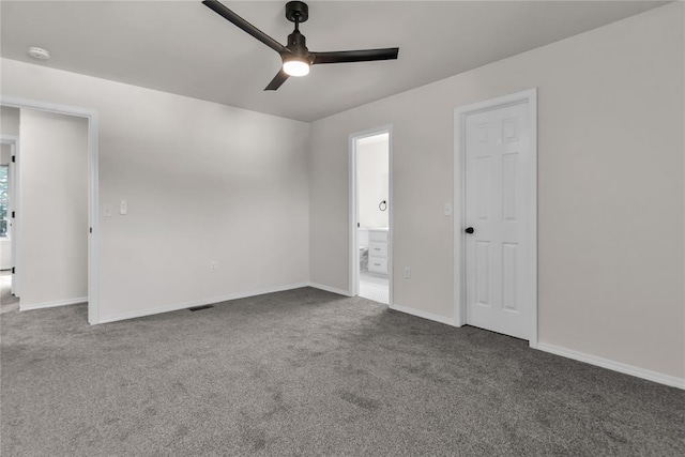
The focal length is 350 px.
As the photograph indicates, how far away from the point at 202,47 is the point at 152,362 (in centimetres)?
247

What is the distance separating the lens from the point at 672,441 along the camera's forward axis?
1.68 m

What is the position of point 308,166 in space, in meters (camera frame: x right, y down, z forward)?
(-0.51, -0.93, 5.17)

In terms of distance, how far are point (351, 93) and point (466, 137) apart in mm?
1345

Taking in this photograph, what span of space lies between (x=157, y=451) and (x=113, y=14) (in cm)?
265

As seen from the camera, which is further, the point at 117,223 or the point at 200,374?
the point at 117,223

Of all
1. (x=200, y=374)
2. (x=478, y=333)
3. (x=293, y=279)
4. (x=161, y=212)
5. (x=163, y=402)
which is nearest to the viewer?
(x=163, y=402)

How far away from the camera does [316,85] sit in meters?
3.55

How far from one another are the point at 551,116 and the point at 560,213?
775 mm

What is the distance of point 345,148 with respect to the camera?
4.59 m

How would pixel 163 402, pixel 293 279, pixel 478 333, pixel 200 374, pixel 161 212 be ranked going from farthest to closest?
pixel 293 279
pixel 161 212
pixel 478 333
pixel 200 374
pixel 163 402

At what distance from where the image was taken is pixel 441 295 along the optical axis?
11.5 ft

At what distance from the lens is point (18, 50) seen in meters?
2.81

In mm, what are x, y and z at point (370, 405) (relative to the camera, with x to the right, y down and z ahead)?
(164, 1023, 1999)

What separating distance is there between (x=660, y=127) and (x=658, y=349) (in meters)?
1.45

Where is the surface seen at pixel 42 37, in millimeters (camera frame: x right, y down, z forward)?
(-2274, -1443, 2615)

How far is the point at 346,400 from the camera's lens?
2047 mm

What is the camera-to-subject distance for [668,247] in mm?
2234

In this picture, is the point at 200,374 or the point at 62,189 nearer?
the point at 200,374

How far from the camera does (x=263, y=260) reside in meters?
4.75

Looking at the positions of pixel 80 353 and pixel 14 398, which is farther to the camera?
pixel 80 353

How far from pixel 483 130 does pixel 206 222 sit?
3.25m

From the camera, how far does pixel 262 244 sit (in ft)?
15.5
